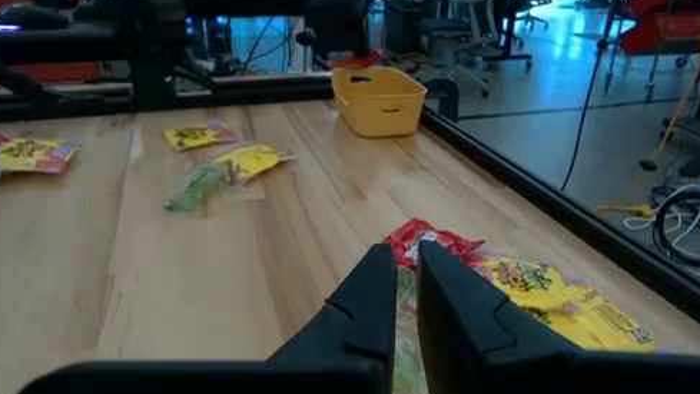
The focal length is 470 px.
* **farther object (point (620, 133) | point (485, 248)):** point (620, 133)
* **farther object (point (580, 58) | point (25, 10)):** point (580, 58)
* **farther object (point (206, 128) | point (590, 106)):** point (590, 106)
